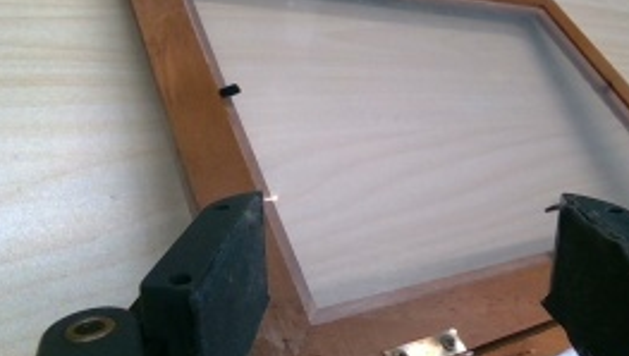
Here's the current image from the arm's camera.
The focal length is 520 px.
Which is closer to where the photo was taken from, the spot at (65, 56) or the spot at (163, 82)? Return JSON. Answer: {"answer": "spot at (163, 82)"}
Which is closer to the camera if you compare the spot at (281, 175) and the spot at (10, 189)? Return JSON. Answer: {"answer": "spot at (10, 189)"}
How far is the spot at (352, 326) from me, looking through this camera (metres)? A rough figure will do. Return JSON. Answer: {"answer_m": 0.13}
